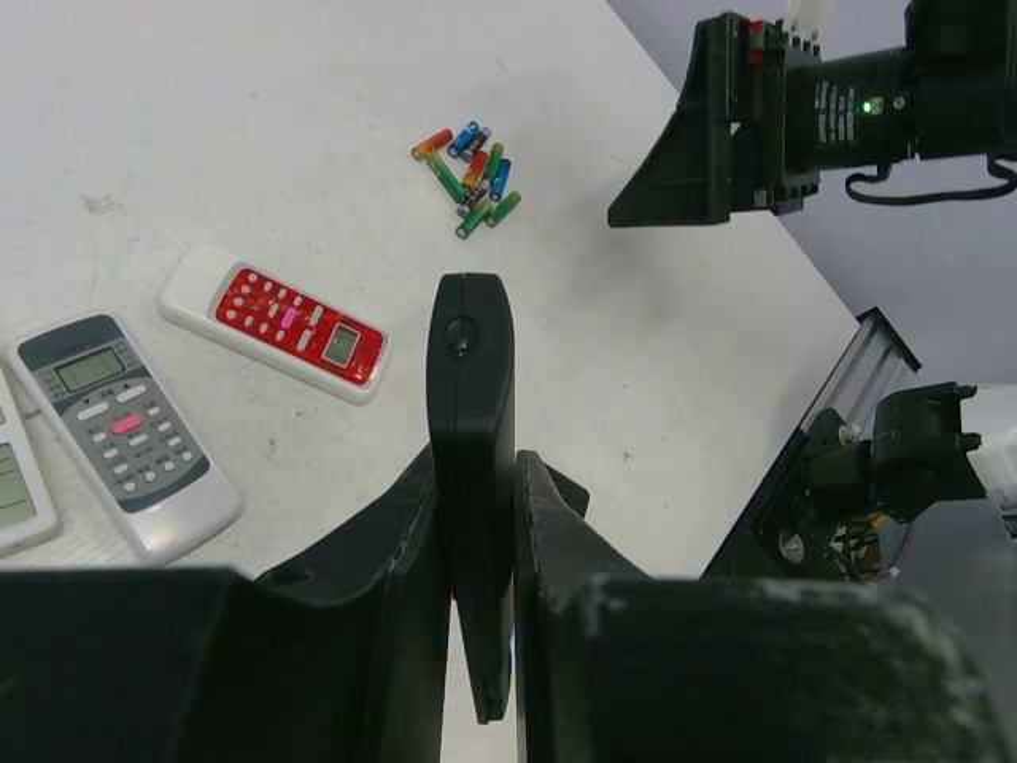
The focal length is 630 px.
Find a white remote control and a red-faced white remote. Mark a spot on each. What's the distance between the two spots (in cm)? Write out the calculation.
White remote control: pixel (139, 453), depth ≈ 31.0 cm
Red-faced white remote: pixel (220, 298), depth ≈ 35.9 cm
Offset across the image ≈ 8.7 cm
Depth offset = 35.9 - 31.0 = 4.9 cm
Total distance = √(offset across the image² + depth offset²) = √(8.7² + 4.9²) = 10.0 cm
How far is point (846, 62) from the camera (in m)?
0.312
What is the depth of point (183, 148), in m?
0.400
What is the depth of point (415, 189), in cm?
48.1
